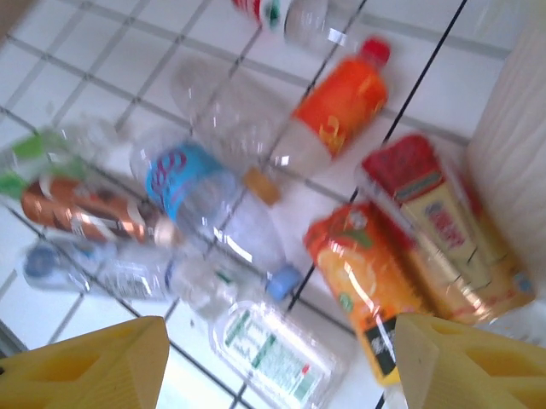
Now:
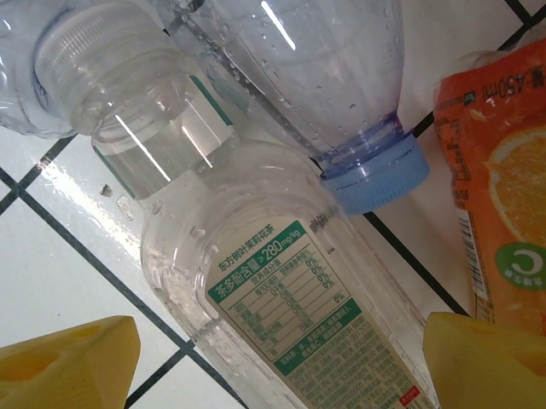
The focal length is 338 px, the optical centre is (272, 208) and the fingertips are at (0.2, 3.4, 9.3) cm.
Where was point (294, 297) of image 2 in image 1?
[252, 338]
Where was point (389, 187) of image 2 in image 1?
[285, 285]
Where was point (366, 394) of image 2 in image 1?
[287, 370]
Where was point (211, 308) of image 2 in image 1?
[226, 350]
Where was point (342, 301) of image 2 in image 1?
[268, 335]
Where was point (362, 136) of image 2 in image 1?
[273, 269]
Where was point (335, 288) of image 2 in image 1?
[265, 331]
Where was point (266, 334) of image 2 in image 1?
[246, 353]
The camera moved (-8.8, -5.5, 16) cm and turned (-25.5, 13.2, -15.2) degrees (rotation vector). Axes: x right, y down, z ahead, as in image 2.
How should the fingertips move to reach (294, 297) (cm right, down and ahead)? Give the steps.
Same point in image 1: (252, 338)
Lens distortion: small
Corrected for the turn = (252, 338) rotated by (25.5, -13.2, 15.2) degrees = (161, 165)
Parallax in x = 161 − 294 = -133 px
Pixels from centre = 161 − 272 = -111 px
Depth = (focal length × move right − pixels from centre × move ahead) ÷ parallax = (338 × (-8.8) − (-111) × 16) ÷ (-133) = (-2974.4 − (-1776)) ÷ (-133) = -1198.4 ÷ (-133) = 9.0 cm
Right of the camera = (x − centre x) × depth ÷ focal length = (294 − 272) × 9.0 ÷ 338 = 0.6 cm
Down from the camera = (y − centre y) × depth ÷ focal length = (297 − 208) × 9.0 ÷ 338 = 2.4 cm
Offset = (right, down, depth) − fingertips = (0.6, 2.4, 9.0) − (0.2, 3.4, 9.3) = (0.4, -1.0, -0.3) cm
Is that point where the fingertips would close? maybe
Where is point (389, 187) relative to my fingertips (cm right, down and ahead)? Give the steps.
Same point in image 1: (285, 285)
Lens distortion: small
Corrected for the turn = (285, 285) rotated by (25.5, -13.2, 15.2) degrees = (205, 123)
Parallax in x = 205 − 389 = -184 px
Pixels from centre = 205 − 272 = -67 px
Depth = (focal length × move right − pixels from centre × move ahead) ÷ parallax = (338 × (-8.8) − (-67) × 16) ÷ (-184) = (-2974.4 − (-1072)) ÷ (-184) = -1902.4 ÷ (-184) = 10.3 cm
Right of the camera = (x − centre x) × depth ÷ focal length = (389 − 272) × 10.3 ÷ 338 = 3.6 cm
Down from the camera = (y − centre y) × depth ÷ focal length = (187 − 208) × 10.3 ÷ 338 = -0.6 cm
Offset = (right, down, depth) − fingertips = (3.6, -0.6, 10.3) − (0.2, 3.4, 9.3) = (3.4, -4.0, 1.0) cm
Is that point where the fingertips would close? no
